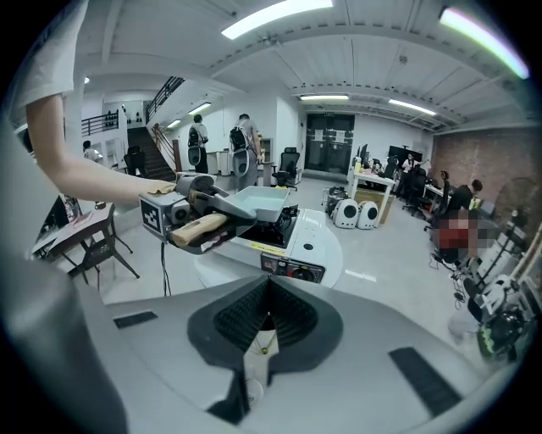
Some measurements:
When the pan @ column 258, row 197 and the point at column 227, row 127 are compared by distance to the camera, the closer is the pan @ column 258, row 197.
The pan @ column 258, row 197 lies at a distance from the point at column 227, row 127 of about 4.11 meters.
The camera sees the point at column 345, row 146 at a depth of 4.01 meters.
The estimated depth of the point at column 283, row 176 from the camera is 2.99 meters.
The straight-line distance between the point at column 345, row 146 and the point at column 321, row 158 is 1.05 meters.
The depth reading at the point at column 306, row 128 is 4.39 meters.
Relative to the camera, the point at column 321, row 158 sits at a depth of 4.64 meters.
